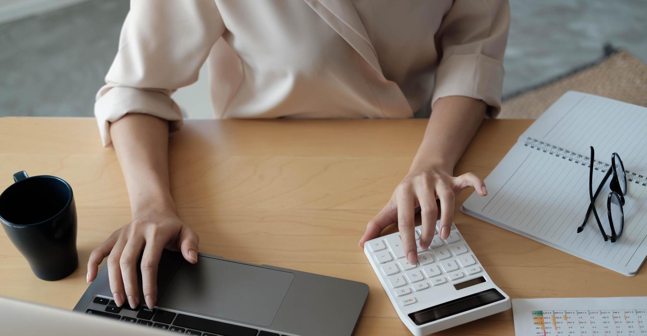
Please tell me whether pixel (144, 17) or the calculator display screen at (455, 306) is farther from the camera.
pixel (144, 17)
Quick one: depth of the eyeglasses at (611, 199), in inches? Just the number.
31.2
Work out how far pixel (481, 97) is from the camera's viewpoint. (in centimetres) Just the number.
94.3
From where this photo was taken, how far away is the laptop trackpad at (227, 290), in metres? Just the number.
0.726
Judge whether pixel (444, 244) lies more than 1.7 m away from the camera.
No
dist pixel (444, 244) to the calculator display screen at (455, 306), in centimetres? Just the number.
8.9
